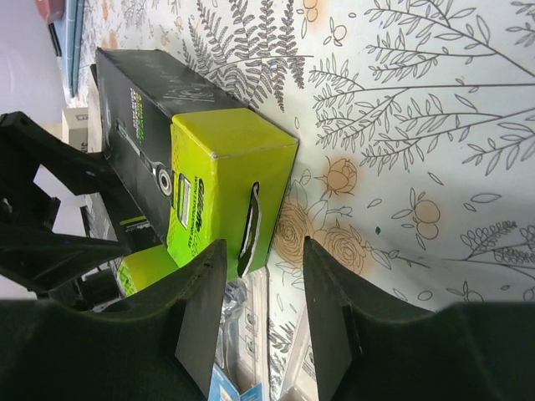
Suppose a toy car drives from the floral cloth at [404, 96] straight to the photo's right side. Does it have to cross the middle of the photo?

No

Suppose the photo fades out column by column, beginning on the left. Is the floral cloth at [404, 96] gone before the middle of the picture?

No

